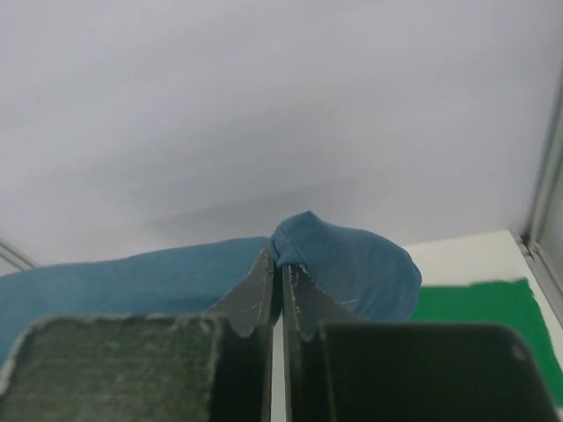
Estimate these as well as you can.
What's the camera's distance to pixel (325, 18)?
roughly 46.9 centimeters

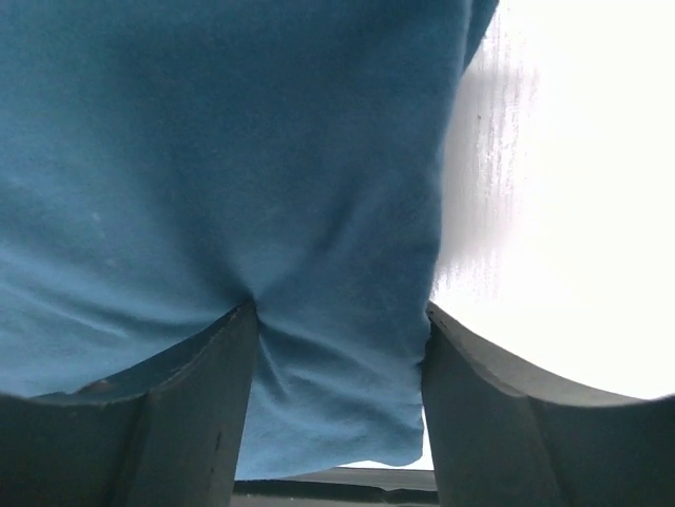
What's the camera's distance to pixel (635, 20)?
roughly 10.9 centimeters

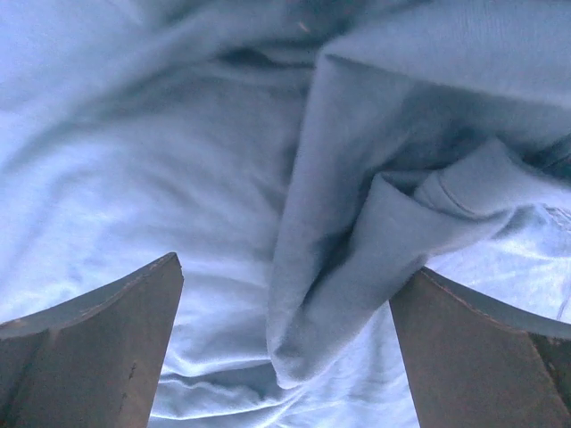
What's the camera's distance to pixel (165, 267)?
roughly 12.8 centimeters

